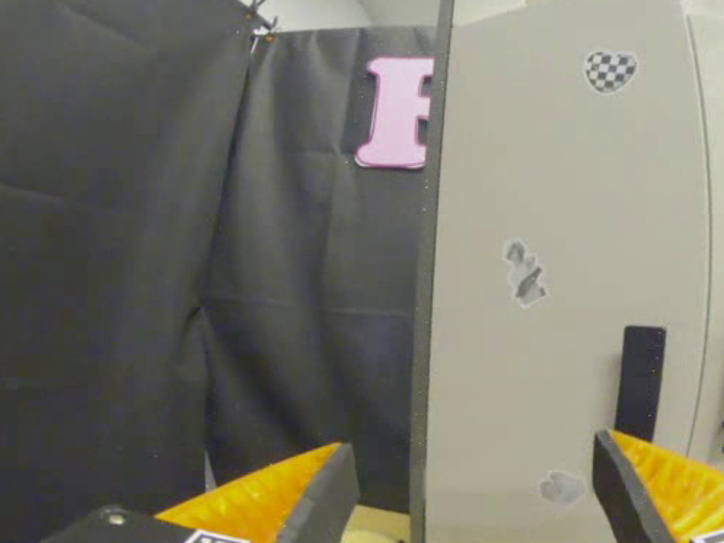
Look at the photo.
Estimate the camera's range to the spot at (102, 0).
Approx. 690 millimetres.

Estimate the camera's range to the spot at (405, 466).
Approx. 869 millimetres.

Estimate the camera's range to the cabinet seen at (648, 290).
Approx. 259 millimetres.

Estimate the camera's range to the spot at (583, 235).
Approx. 284 millimetres.

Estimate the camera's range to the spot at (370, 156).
Approx. 961 millimetres.

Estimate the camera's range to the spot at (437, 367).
Approx. 340 millimetres.

